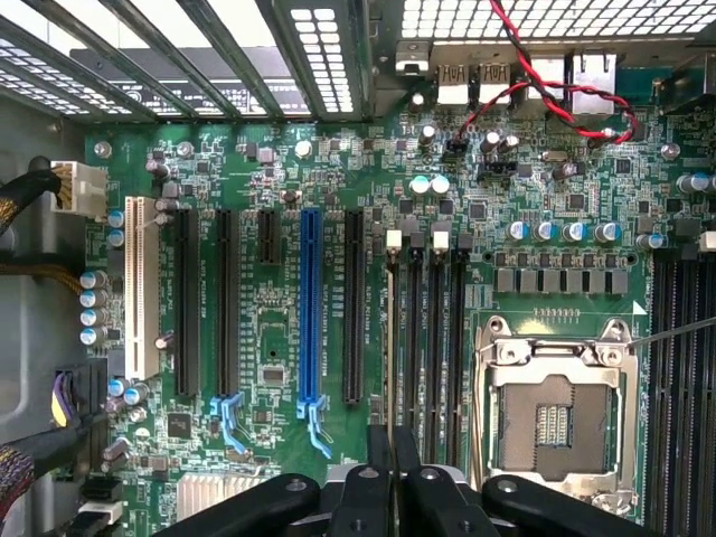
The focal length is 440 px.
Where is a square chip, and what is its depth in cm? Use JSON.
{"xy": [177, 420], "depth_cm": 22.1}
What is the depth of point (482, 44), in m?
0.173
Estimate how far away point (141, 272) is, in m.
0.206
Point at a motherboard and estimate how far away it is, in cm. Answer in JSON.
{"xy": [317, 282], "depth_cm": 20.9}
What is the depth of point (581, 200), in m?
0.207
